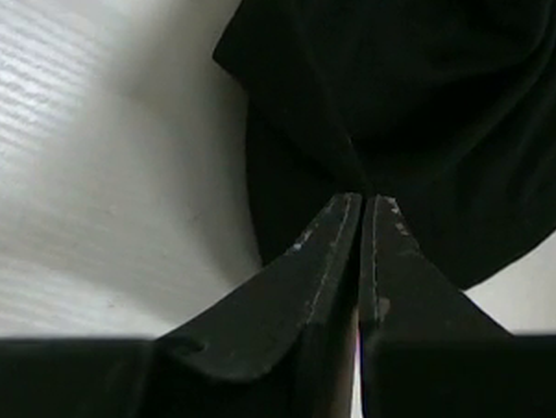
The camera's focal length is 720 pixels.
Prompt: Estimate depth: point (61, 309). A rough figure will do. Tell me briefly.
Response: Looks like 0.18 metres.

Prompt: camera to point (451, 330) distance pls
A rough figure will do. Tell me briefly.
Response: 0.08 metres or so.

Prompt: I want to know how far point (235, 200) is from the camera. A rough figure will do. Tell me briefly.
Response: Around 0.22 metres.

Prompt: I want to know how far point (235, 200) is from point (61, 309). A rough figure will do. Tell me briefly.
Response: Just about 0.06 metres.

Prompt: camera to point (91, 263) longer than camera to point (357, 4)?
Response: No

